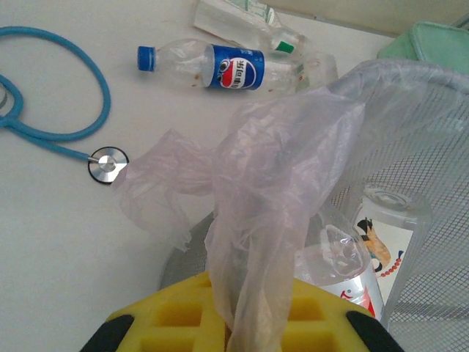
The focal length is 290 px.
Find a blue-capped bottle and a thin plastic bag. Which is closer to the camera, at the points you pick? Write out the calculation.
Blue-capped bottle: pixel (189, 62), depth: about 37.5 cm
Thin plastic bag: pixel (272, 172), depth: about 8.7 cm
Depths: 8.7 < 37.5
Closer to the camera: thin plastic bag
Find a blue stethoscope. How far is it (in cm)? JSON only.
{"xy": [108, 160], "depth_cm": 34.1}
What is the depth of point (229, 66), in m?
0.39
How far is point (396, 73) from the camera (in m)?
0.13
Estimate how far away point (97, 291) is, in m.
0.30
